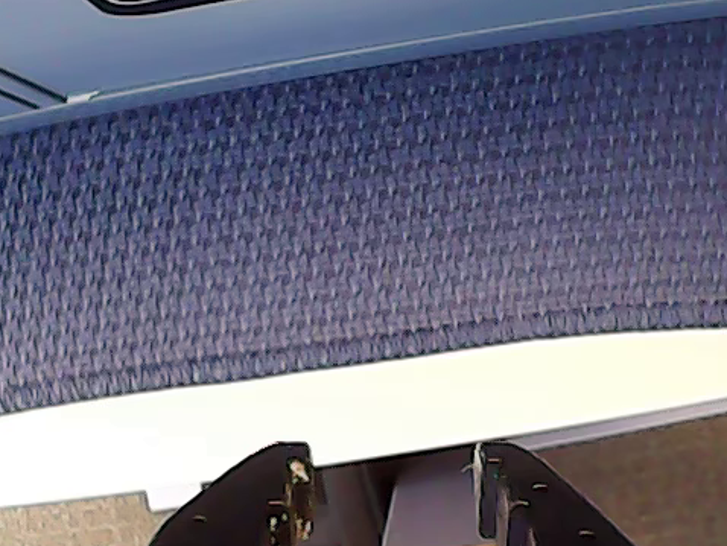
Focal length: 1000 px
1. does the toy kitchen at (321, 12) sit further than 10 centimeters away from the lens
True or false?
True
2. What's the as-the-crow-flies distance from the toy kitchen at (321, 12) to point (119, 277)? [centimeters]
12.8
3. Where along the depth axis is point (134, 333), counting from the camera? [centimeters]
35.8
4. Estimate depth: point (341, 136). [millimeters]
348
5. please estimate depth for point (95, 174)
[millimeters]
355
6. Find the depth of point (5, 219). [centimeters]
36.0
